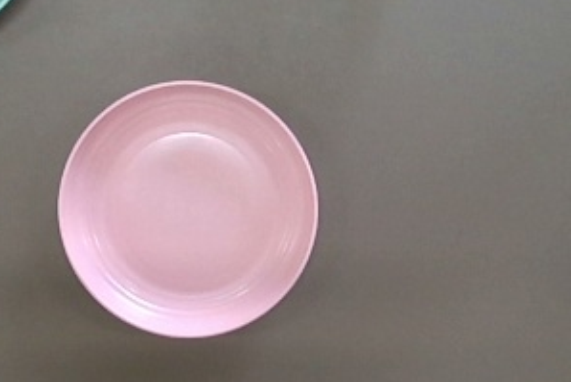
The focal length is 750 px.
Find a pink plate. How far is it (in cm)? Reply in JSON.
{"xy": [186, 210], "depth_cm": 59.2}
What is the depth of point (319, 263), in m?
0.601
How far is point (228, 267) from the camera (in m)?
0.596
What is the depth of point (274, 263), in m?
0.584
